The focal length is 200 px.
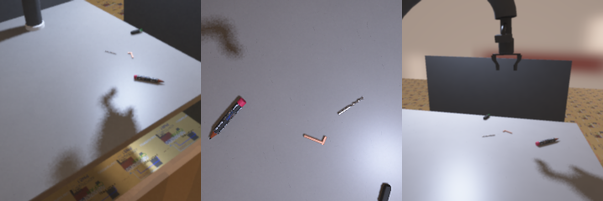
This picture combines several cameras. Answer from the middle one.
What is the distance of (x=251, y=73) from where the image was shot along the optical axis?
0.364 meters

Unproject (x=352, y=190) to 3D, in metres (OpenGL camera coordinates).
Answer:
(0.101, -0.172, -0.358)

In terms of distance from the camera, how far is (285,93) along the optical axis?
0.361 m

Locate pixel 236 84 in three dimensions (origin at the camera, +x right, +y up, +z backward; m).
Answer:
(-0.120, 0.033, -0.367)

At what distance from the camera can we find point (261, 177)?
1.215ft

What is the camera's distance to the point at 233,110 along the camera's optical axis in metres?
0.354

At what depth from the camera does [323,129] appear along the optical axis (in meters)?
0.358

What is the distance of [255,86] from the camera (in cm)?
36.4

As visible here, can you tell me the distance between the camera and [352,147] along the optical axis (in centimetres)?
35.5

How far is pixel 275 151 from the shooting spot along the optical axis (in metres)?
0.366

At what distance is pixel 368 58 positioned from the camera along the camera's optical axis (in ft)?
1.141
